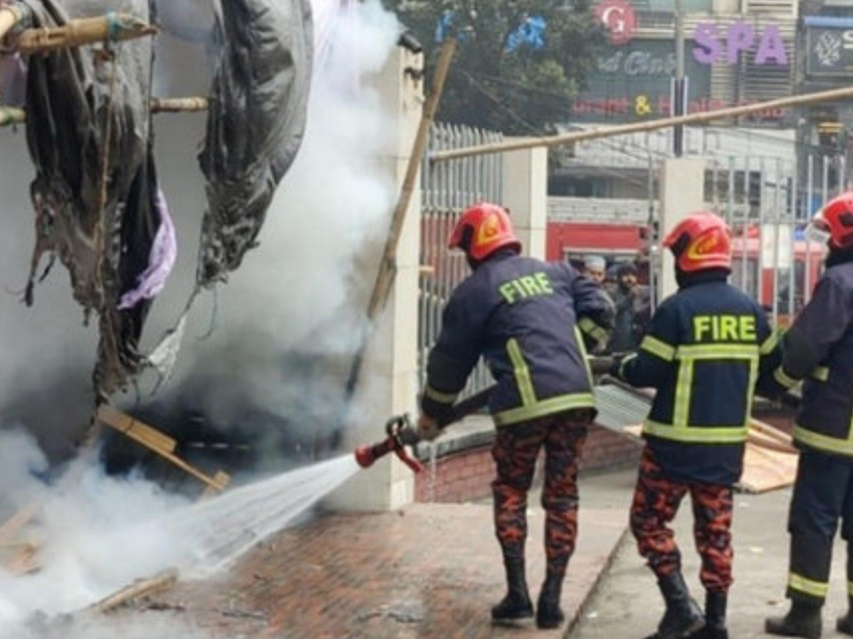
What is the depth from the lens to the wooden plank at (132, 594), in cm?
737.1
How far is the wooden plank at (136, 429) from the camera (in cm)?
875.0
